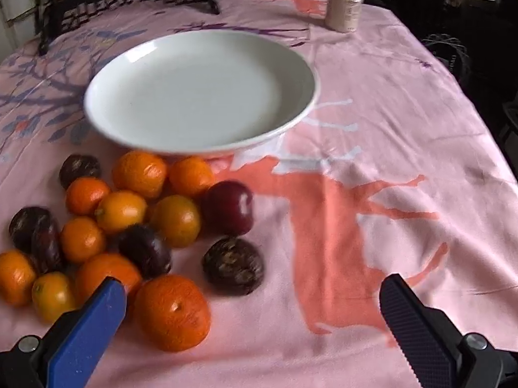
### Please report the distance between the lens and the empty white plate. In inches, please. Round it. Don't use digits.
Thirteen inches

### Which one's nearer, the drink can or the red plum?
The red plum

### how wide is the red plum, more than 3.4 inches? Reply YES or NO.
NO

